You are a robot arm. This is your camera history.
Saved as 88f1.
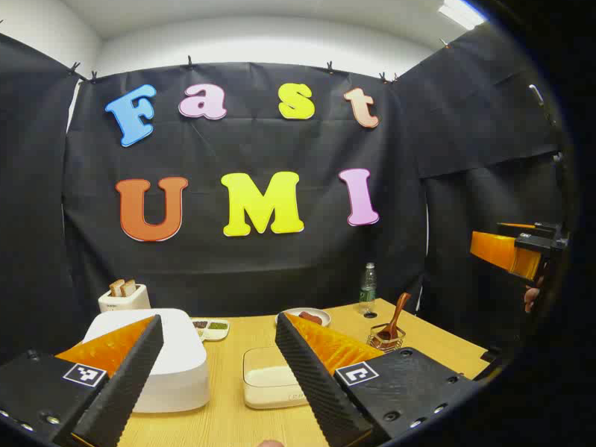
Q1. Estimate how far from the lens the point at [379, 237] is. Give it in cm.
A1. The range from the camera to the point at [379, 237] is 103.0 centimetres.

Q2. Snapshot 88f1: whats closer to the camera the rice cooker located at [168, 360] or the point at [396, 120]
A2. Of the rice cooker located at [168, 360] and the point at [396, 120], the lower depth value goes to the rice cooker located at [168, 360].

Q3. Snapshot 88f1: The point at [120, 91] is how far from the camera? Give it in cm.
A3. Judging by eye, the point at [120, 91] is 73.2 centimetres from the camera.

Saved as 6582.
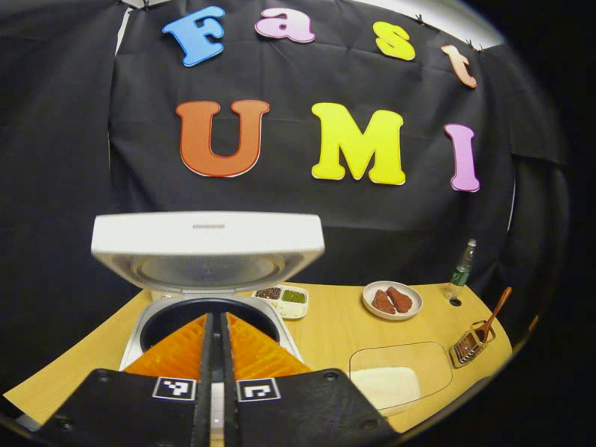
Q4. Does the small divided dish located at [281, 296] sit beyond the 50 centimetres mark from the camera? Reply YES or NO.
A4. YES.

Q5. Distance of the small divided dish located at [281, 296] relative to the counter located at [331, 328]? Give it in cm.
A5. Measured in 3D, the distance from the counter located at [331, 328] to the small divided dish located at [281, 296] is 18.1 centimetres.

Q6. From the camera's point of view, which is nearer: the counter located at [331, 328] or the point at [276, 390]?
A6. Looking at the counter located at [331, 328] and the point at [276, 390], the camera sits closer to the point at [276, 390].

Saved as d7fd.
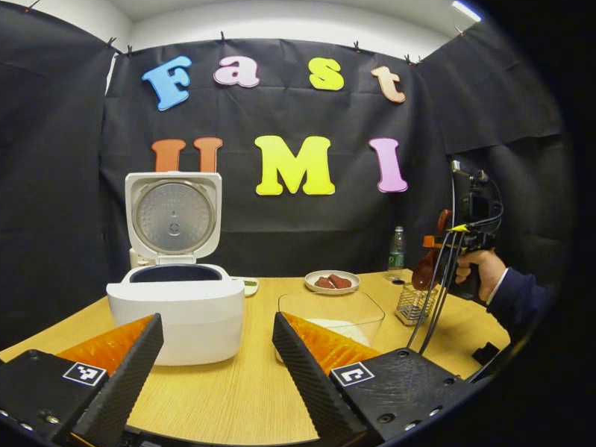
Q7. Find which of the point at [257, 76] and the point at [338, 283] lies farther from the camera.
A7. Looking at the point at [257, 76] and the point at [338, 283], the one further back is the point at [257, 76].

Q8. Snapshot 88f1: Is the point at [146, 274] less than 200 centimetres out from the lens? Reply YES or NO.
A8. YES.

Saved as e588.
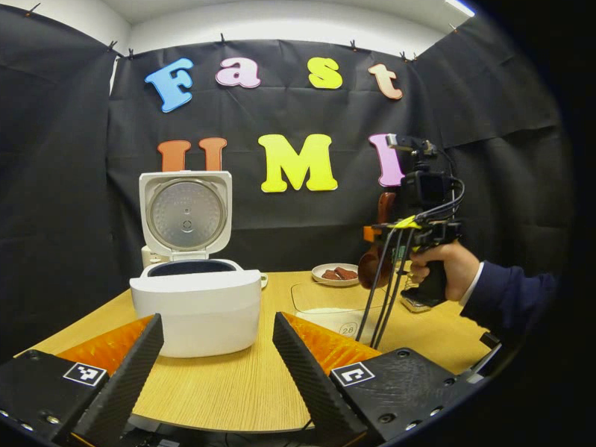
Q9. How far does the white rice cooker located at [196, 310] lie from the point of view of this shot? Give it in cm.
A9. From the viewpoint of this photo, the white rice cooker located at [196, 310] is 30.0 centimetres away.

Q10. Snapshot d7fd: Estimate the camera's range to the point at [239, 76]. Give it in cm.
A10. The image puts the point at [239, 76] at a depth of 87.8 centimetres.

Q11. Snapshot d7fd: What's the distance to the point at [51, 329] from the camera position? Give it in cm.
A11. Relative to the camera, the point at [51, 329] sits at a depth of 24.6 centimetres.

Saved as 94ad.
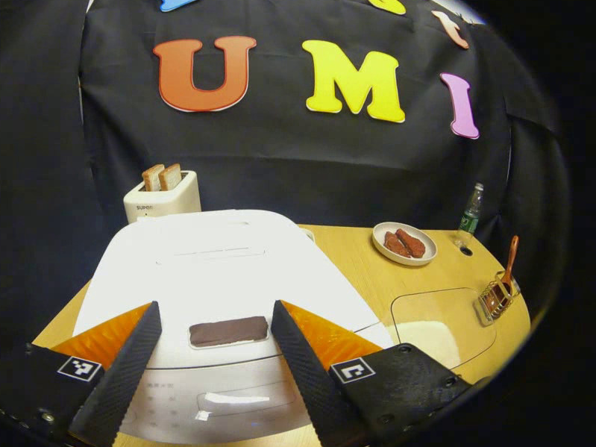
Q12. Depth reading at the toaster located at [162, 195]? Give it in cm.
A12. Measured from the camera, the toaster located at [162, 195] is 38.0 centimetres away.

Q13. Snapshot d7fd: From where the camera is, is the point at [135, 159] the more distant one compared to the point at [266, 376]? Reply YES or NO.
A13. YES.

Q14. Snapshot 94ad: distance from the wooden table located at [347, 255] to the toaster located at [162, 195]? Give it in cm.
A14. The actual distance between the wooden table located at [347, 255] and the toaster located at [162, 195] is close to 42.8 centimetres.

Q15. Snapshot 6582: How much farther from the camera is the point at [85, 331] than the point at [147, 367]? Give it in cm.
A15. The depth gap between the point at [147, 367] and the farther point at [85, 331] is 47.2 centimetres.

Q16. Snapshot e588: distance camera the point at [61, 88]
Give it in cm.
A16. The depth at the point at [61, 88] is 43.6 centimetres.

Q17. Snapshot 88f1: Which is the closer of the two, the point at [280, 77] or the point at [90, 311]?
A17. Looking at the point at [280, 77] and the point at [90, 311], what sits nearer the lens is the point at [90, 311].

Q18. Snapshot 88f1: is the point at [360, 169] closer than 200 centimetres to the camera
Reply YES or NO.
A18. YES.

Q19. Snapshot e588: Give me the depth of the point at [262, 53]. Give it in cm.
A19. The camera sees the point at [262, 53] at a depth of 90.9 centimetres.

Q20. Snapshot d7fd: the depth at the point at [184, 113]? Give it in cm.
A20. The point at [184, 113] has a depth from the camera of 84.1 centimetres.

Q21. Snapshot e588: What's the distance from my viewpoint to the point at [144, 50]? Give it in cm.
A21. The image puts the point at [144, 50] at a depth of 81.6 centimetres.

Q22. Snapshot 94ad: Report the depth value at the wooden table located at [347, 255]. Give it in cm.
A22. The distance between the lens and the wooden table located at [347, 255] is 55.4 centimetres.

